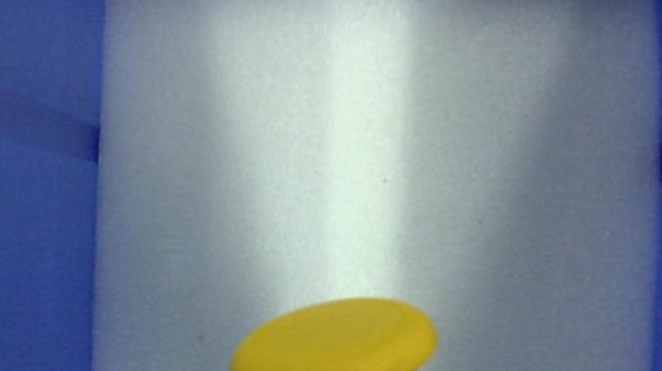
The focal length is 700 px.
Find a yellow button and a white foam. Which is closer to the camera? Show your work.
Yellow button: pixel (340, 355), depth ≈ 12.7 cm
White foam: pixel (424, 138), depth ≈ 21.8 cm
Depths: 12.7 < 21.8
Closer to the camera: yellow button
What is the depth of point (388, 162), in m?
0.218
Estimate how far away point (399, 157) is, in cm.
21.8
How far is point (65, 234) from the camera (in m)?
0.195
